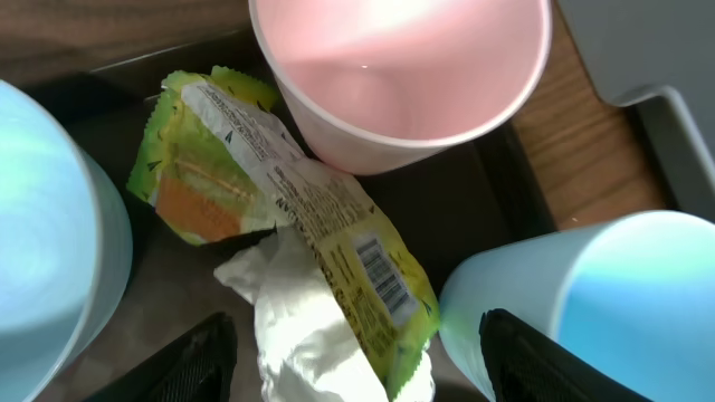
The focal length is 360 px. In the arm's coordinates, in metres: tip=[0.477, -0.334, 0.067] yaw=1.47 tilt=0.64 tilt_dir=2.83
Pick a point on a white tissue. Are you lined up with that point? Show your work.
White tissue: at (314, 366)
Going straight down, the gripper lands at: (351, 323)
Gap right in the picture ≈ -0.009 m
Gap up in the picture ≈ -0.021 m
Picture right, in the arm's axes = (cos(yaw), sin(yaw)) = (cos(1.47), sin(1.47)) = (0.101, 0.995)
Picture up, in the arm's axes = (-sin(yaw), cos(yaw)) = (-0.995, 0.101)
Move = gap right × picture right + gap up × picture up = -0.009 × (0.101, 0.995) + (-0.021) × (-0.995, 0.101) = (0.020, -0.011) m
Target = tip + move = (0.477, -0.334) + (0.020, -0.011) = (0.497, -0.345) m
Length of the move = √(0.020² + (-0.011)²) = 0.023 m
Lined up (within 0.02 m)? 0.023 ≥ 0.02, so no
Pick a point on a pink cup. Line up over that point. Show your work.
Pink cup: at (408, 106)
Going straight down, the gripper lands at: (351, 323)
Gap right in the picture ≈ 0.029 m
Gap up in the picture ≈ 0.086 m
Picture right, in the arm's axes = (cos(yaw), sin(yaw)) = (cos(1.47), sin(1.47)) = (0.101, 0.995)
Picture up, in the arm's axes = (-sin(yaw), cos(yaw)) = (-0.995, 0.101)
Move = gap right × picture right + gap up × picture up = 0.029 × (0.101, 0.995) + 0.086 × (-0.995, 0.101) = (-0.083, 0.038) m
Target = tip + move = (0.477, -0.334) + (-0.083, 0.038) = (0.394, -0.296) m
Length of the move = √((-0.083)² + 0.038²) = 0.091 m
Lined up already (within 0.02 m)? 0.091 ≥ 0.02, so no
